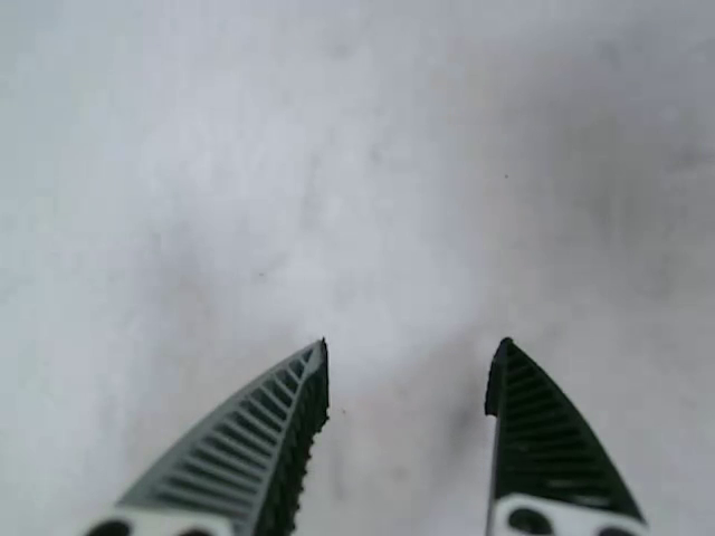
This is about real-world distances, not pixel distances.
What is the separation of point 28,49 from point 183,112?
10.4 cm

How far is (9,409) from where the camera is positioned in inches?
7.91

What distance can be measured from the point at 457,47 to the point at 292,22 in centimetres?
6.3

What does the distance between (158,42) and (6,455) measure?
0.175 meters

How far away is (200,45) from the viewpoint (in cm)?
19.9

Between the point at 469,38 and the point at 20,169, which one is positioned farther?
the point at 20,169

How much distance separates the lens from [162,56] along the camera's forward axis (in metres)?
0.205

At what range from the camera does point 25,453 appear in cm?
19.5

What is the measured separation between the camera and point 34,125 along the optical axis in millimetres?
225

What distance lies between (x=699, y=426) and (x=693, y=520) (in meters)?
0.022

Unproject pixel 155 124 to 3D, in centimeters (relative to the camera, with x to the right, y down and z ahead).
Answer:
(-7.9, -5.7, 20.0)

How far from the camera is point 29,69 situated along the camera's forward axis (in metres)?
0.233

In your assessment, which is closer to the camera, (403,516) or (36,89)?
(403,516)

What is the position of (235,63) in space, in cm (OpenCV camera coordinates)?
(-4.6, -7.8, 19.1)

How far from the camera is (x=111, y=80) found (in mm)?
213

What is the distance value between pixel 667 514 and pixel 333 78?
16.0 centimetres

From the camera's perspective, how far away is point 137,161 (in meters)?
0.200

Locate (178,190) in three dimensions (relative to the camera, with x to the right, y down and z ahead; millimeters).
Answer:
(-67, -30, 191)

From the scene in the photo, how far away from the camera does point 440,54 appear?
0.164 metres

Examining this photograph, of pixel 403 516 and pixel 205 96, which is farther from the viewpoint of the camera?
pixel 205 96
